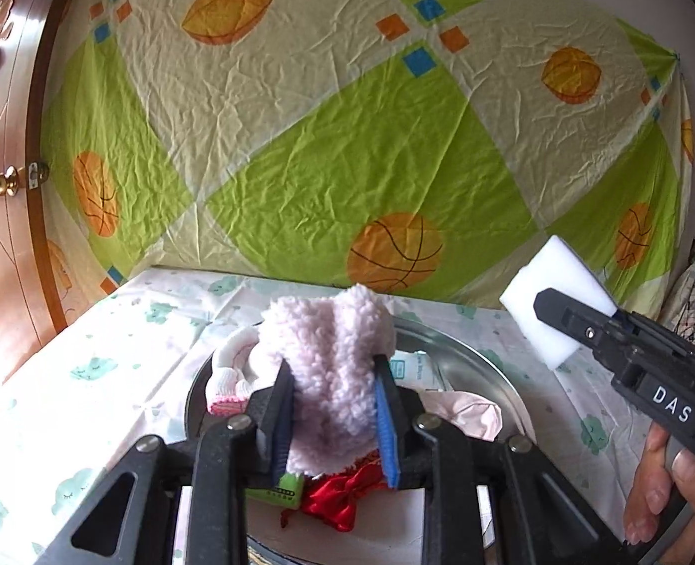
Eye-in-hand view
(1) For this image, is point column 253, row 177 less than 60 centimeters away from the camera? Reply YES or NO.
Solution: YES
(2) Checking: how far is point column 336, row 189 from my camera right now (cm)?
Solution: 41.9 centimeters
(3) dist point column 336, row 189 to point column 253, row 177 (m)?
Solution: 0.123 meters
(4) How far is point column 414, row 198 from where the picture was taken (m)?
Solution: 0.421 meters
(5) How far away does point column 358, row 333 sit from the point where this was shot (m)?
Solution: 0.114 meters
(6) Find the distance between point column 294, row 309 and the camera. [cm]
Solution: 11.9 centimeters
